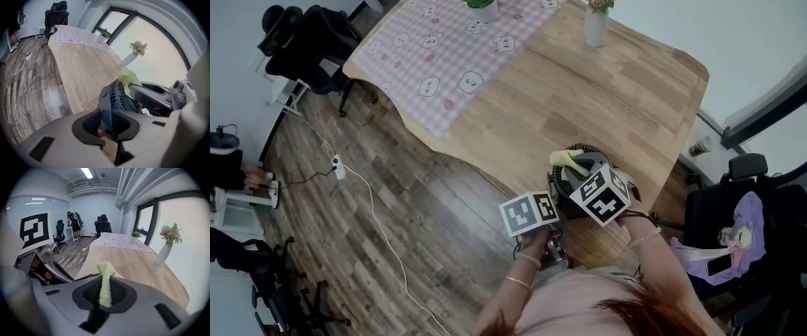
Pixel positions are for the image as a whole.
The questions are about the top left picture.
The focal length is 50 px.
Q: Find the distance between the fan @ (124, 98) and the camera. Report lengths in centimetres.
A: 11.0 centimetres.
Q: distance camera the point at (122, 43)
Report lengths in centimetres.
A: 91.6 centimetres.
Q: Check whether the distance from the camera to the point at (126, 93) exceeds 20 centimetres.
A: No.
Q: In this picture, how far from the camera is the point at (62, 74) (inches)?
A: 5.2 inches.
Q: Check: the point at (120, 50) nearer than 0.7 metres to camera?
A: No.
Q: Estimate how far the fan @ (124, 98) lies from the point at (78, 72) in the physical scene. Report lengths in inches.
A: 7.0 inches.
